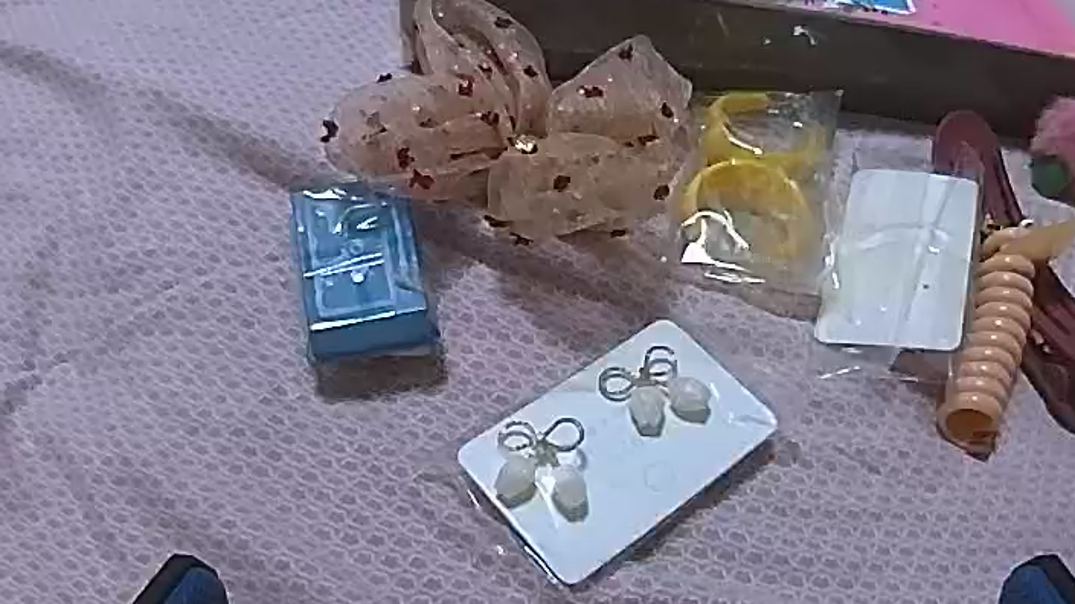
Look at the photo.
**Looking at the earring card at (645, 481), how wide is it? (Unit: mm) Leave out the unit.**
40

